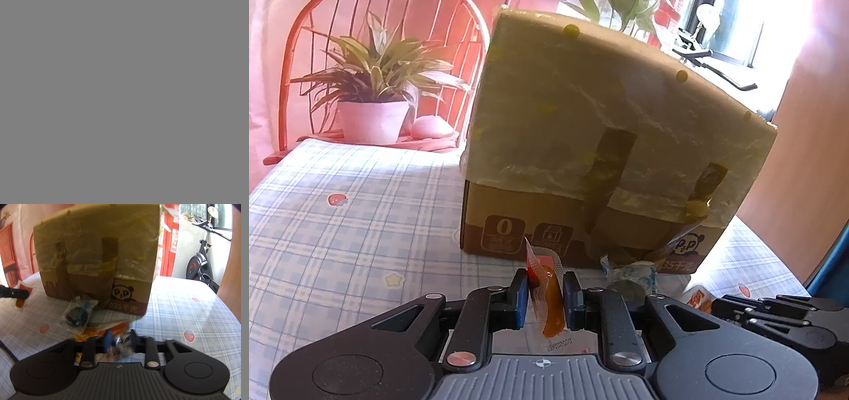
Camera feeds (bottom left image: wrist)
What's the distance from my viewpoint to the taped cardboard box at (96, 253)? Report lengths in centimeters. 18.1 cm
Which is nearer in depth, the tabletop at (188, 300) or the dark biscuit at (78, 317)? the dark biscuit
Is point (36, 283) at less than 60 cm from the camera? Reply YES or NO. YES
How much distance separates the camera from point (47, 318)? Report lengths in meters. 0.223 m
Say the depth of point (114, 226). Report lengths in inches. 5.6 in
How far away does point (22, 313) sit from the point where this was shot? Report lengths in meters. 0.230 m
